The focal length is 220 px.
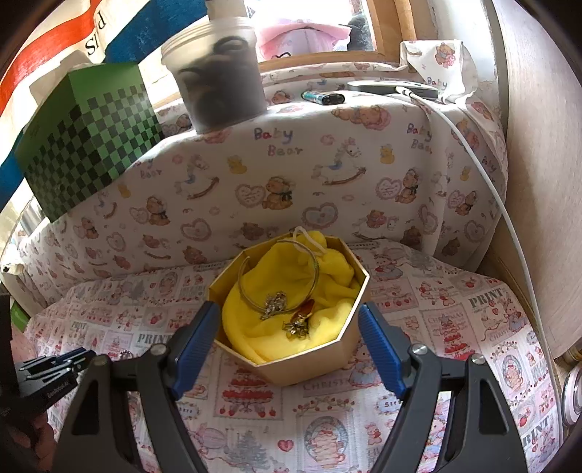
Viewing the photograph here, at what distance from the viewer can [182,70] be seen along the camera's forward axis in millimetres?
134

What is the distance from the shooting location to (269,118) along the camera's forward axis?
0.160m

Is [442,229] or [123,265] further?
[123,265]

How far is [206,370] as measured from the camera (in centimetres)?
15.6

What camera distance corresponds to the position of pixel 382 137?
16.1 centimetres

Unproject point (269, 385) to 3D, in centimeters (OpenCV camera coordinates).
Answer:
(-1.5, 10.3, 14.1)

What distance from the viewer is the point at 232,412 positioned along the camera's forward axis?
127 mm

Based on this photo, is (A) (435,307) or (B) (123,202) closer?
(A) (435,307)

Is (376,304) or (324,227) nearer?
(376,304)

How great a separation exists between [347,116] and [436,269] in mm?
179

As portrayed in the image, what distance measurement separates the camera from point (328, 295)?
168mm

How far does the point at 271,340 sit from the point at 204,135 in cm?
17.4

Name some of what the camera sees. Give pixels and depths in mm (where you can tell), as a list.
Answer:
- padded bear-print wall [291,175]: 188 mm
- bangle [279,277]
- wooden panel [546,182]
- plastic tub [218,76]: 143 mm
- gold hexagonal box [320,360]: 120 mm
- green checkered box [83,146]

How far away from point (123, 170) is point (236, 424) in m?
0.250

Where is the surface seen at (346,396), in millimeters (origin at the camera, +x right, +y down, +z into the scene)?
(38, 102, 122)

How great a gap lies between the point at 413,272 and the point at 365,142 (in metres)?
0.134

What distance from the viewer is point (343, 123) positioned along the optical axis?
155 mm

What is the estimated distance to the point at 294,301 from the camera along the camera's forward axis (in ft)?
0.593
